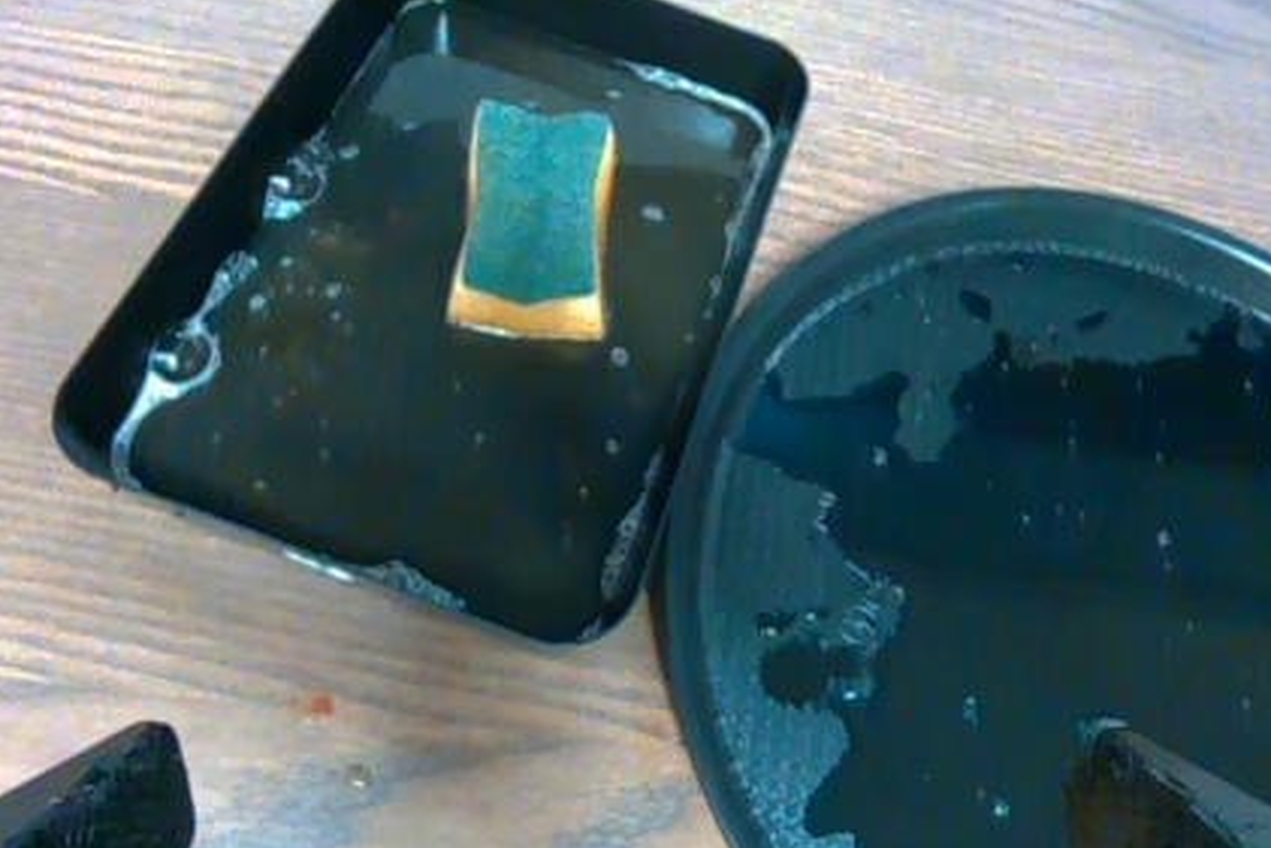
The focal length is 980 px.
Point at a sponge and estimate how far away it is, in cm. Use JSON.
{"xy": [526, 282], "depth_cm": 34.7}
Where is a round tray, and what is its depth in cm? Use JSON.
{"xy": [1091, 487], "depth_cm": 37.9}
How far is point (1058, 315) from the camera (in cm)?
41.2
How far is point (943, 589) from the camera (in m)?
0.350
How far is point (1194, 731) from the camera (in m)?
0.341
